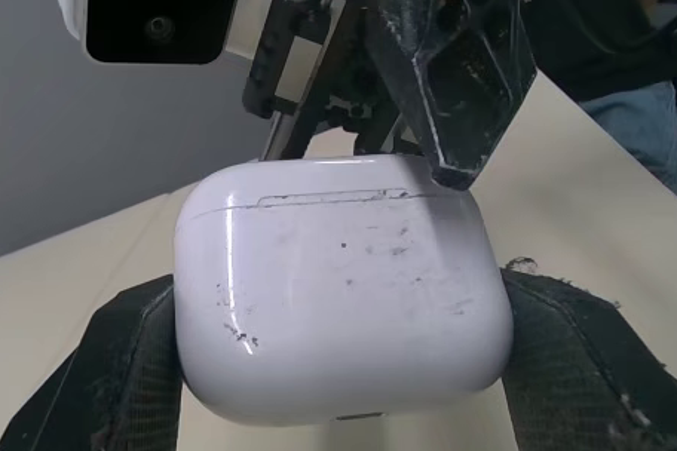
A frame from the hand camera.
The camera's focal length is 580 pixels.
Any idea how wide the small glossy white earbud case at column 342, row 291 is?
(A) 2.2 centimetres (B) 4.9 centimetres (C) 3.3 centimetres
B
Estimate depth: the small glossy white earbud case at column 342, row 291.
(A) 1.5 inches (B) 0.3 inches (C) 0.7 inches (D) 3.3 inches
D
